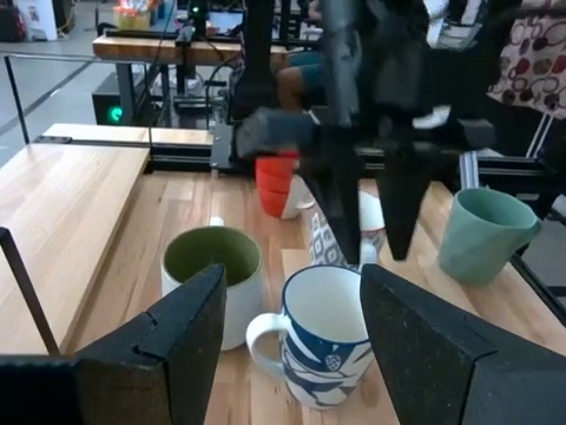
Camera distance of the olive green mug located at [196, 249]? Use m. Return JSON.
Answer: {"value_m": 0.392}
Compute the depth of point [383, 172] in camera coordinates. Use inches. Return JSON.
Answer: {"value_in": 11.7}
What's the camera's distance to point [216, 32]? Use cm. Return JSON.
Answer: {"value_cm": 165.7}
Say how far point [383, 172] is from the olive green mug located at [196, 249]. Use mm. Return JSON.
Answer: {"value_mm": 204}
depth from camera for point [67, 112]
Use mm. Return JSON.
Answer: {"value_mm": 2863}
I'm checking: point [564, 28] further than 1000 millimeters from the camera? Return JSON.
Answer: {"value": true}
